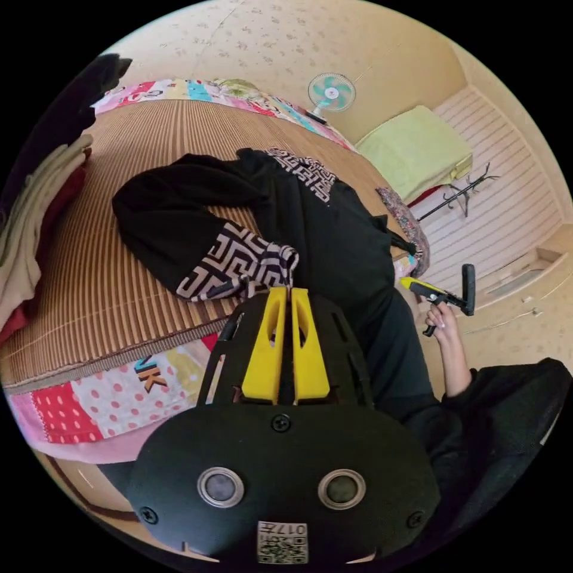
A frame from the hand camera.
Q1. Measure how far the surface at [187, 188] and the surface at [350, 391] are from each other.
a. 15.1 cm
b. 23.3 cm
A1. b.

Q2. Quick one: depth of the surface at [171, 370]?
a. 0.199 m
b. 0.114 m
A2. b.

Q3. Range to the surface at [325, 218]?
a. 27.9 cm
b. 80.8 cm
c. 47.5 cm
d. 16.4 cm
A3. a.

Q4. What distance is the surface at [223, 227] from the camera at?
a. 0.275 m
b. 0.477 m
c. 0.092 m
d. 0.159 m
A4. d.

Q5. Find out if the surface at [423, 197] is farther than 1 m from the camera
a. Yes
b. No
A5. a.

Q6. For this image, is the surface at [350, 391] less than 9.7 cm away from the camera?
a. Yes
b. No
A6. a.

